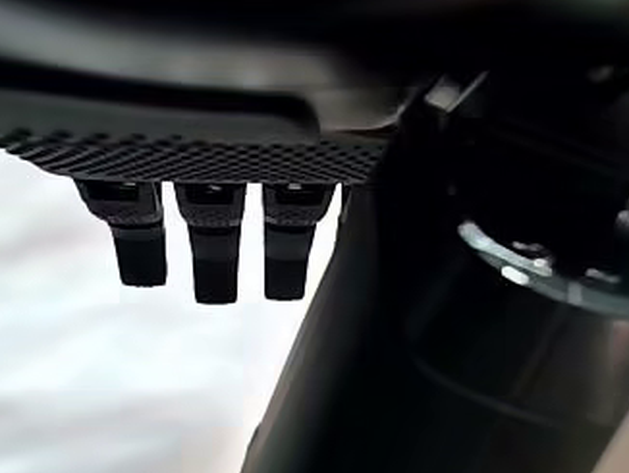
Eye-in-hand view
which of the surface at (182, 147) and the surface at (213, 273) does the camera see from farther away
the surface at (213, 273)
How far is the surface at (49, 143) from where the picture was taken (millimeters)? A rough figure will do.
about 73 mm
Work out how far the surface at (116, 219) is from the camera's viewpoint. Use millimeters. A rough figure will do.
about 151 mm
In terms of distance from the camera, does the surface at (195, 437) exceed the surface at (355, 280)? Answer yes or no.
yes
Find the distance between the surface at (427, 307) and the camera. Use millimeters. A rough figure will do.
about 56 mm
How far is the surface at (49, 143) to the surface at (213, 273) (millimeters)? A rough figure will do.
about 99 mm
